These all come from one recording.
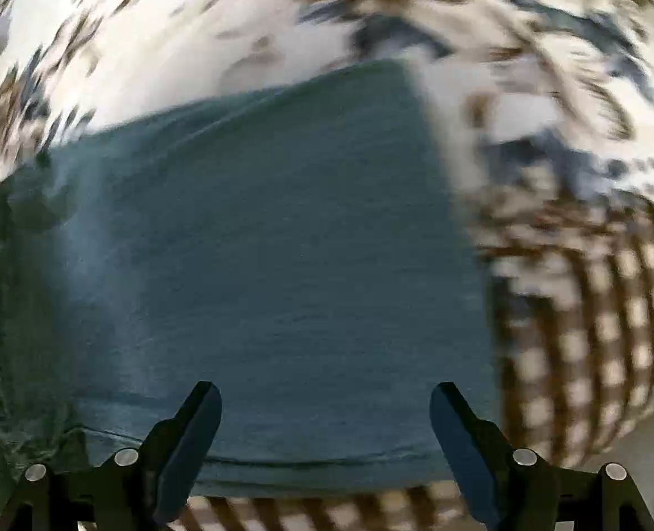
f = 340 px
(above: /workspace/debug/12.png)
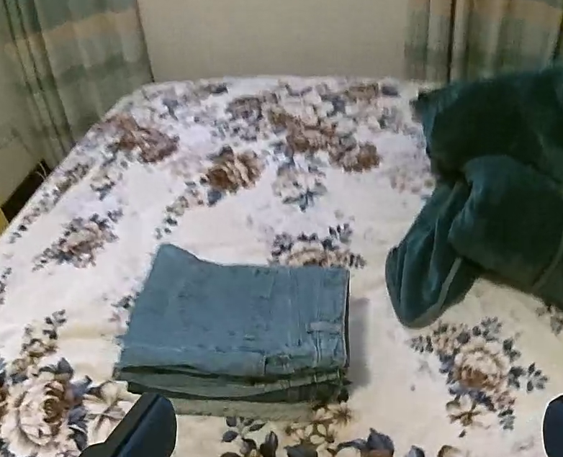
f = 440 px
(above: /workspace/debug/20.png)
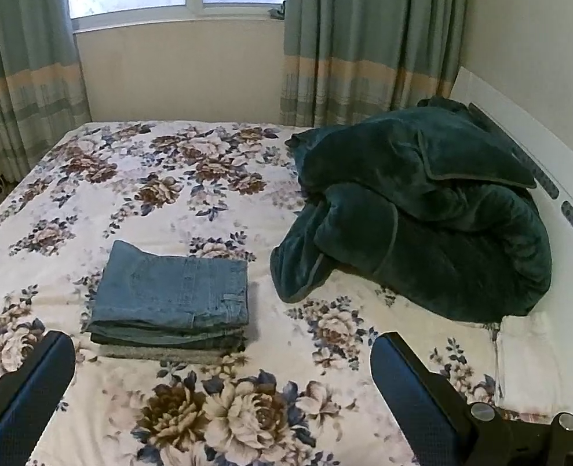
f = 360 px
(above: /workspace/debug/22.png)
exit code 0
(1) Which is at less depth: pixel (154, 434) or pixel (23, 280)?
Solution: pixel (154, 434)
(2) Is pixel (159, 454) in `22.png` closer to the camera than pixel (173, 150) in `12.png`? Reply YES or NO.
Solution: NO
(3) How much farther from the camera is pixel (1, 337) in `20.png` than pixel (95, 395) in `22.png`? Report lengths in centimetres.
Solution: 17.7 centimeters
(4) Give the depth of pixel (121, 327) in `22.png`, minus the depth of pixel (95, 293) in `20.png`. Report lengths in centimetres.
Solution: -18.2 centimeters
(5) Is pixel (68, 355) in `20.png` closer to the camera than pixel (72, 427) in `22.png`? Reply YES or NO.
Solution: NO
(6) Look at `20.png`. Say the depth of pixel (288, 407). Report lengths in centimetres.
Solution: around 66.1 centimeters
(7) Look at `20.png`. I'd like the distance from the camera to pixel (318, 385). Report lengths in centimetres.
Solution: around 65.2 centimeters
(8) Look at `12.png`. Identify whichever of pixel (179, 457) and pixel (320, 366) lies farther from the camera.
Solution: pixel (320, 366)
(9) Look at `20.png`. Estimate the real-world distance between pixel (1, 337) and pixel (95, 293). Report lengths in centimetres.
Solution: around 25.8 centimeters
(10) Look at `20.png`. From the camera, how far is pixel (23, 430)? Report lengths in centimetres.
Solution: around 64.3 centimeters
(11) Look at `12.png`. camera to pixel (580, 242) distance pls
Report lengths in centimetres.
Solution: around 21.6 centimeters
